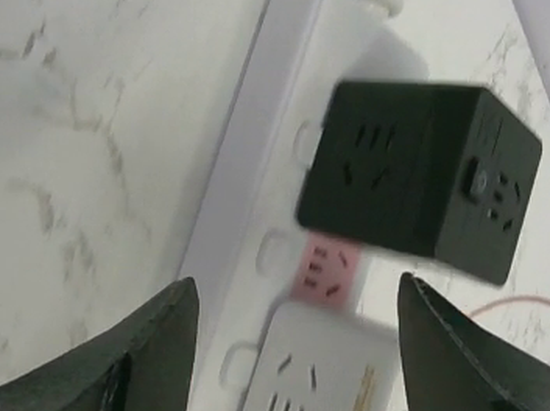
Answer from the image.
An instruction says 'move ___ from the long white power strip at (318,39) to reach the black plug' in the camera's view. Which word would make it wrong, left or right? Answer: left
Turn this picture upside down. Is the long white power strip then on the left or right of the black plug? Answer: right
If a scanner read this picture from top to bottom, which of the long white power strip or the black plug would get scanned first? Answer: the long white power strip
